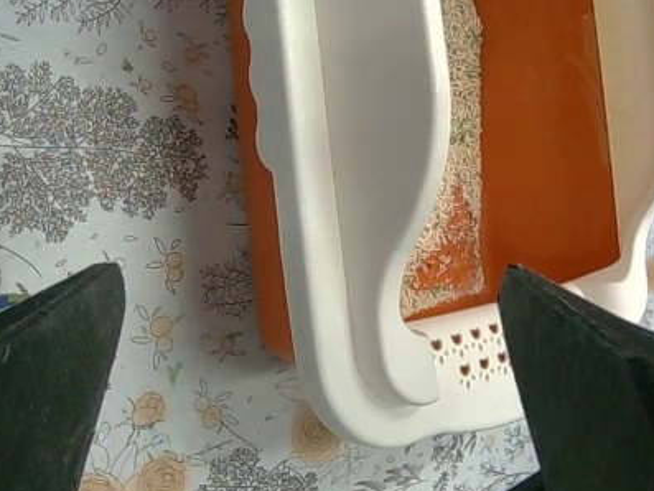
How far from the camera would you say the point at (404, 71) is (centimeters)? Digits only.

25.7

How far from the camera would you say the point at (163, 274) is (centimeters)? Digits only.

35.5

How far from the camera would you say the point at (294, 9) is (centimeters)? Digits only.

27.4

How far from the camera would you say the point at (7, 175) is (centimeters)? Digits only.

30.6

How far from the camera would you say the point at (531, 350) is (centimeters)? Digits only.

13.2

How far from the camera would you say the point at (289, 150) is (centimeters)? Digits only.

27.5

